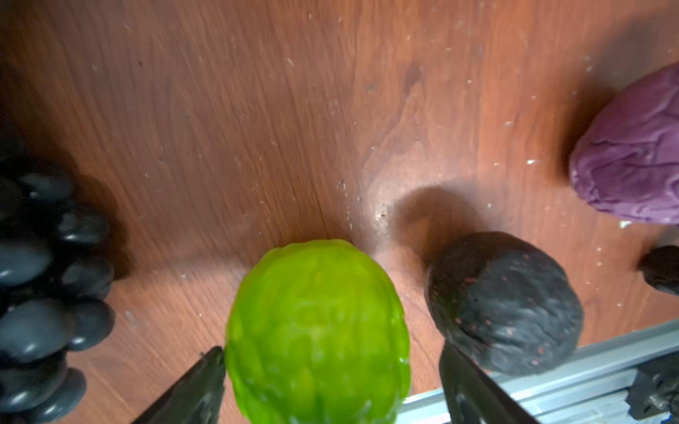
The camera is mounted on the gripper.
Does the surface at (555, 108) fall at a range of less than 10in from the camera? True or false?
true

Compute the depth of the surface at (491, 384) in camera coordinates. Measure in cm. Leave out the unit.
7.1

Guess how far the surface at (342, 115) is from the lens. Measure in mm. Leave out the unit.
107

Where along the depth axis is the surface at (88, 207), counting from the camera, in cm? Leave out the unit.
9.9

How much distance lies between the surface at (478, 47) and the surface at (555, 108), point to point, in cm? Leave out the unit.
5.3

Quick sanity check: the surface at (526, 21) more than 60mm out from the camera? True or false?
true

